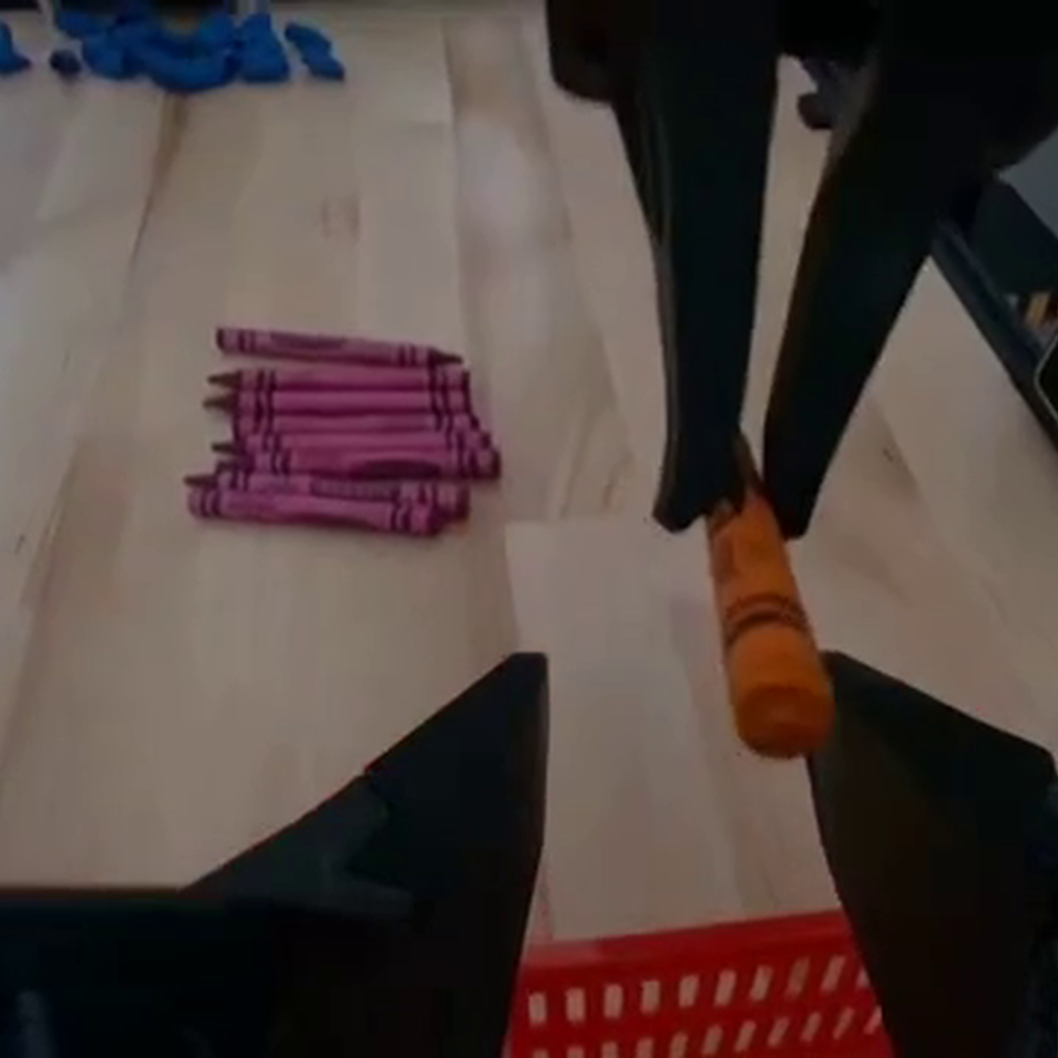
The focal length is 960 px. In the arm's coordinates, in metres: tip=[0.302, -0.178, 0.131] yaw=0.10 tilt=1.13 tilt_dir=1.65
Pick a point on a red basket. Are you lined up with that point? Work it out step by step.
Red basket: at (747, 985)
Where the gripper would land if lowered straight down: (693, 703)
Gap right in the picture ≈ 0.021 m
Gap up in the picture ≈ 0.004 m
Picture right, in the arm's axes = (cos(yaw), sin(yaw)) = (cos(0.10), sin(0.10)) = (0.995, 0.100)
Picture up, in the arm's axes = (-sin(yaw), cos(yaw)) = (-0.100, 0.995)
Move = gap right · picture right + gap up · picture up = 0.021 · (0.995, 0.100) + 0.004 · (-0.100, 0.995) = (0.020, 0.006) m
Target = tip + move = (0.302, -0.178) + (0.020, 0.006) = (0.322, -0.172) m
Length of the move = √(0.020² + 0.006²) = 0.021 m
Lined up (within 0.02 m)? 0.021 ≥ 0.02, so no
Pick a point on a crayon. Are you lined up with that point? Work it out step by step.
Crayon: at (242, 342)
Where the gripper would land if lowered straight down: (693, 703)
Gap right in the picture ≈ -0.141 m
Gap up in the picture ≈ 0.236 m
Picture right, in the arm's axes = (cos(yaw), sin(yaw)) = (cos(0.10), sin(0.10)) = (0.995, 0.100)
Picture up, in the arm's axes = (-sin(yaw), cos(yaw)) = (-0.100, 0.995)
Move = gap right · picture right + gap up · picture up = -0.141 · (0.995, 0.100) + 0.236 · (-0.100, 0.995) = (-0.164, 0.221) m
Target = tip + move = (0.302, -0.178) + (-0.164, 0.221) = (0.138, 0.043) m
Length of the move = √((-0.164)² + 0.221²) = 0.275 m
Lined up (within 0.02 m)? 0.275 ≥ 0.02, so no
